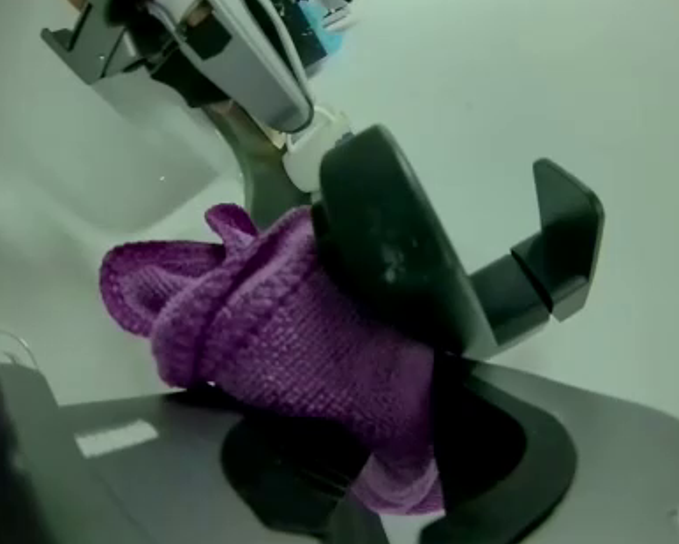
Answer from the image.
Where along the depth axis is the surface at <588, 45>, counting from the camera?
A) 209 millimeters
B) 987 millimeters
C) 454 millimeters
A
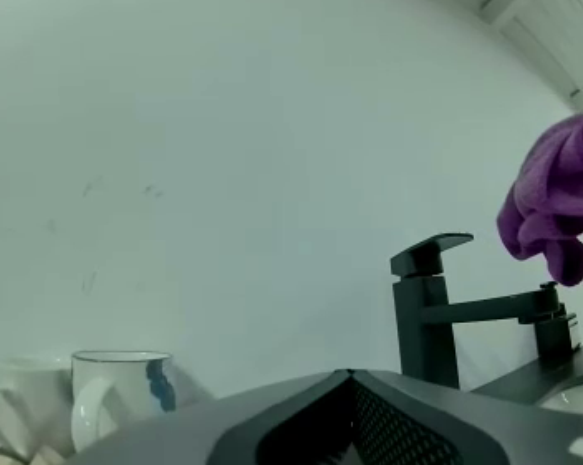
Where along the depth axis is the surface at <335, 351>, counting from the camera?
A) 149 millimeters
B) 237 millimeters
B
